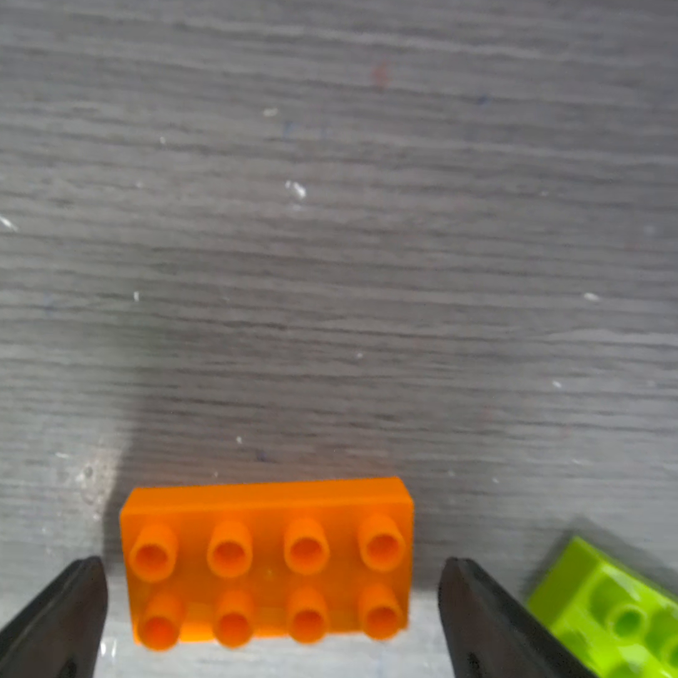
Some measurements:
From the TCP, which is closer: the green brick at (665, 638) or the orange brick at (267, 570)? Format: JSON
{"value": "orange brick"}
